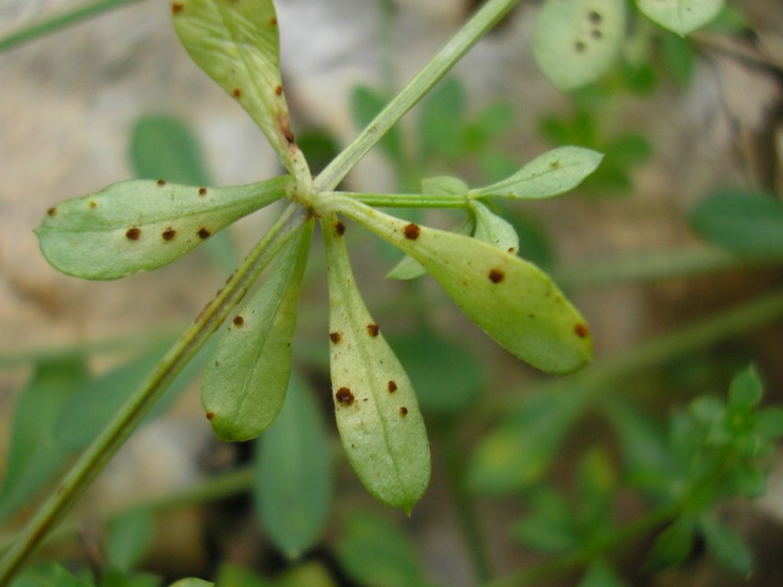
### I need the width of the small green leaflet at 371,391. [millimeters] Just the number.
4

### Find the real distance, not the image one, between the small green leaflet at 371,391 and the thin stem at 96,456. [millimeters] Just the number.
15

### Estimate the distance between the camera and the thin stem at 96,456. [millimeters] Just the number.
63

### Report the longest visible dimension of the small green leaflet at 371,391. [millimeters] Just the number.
16

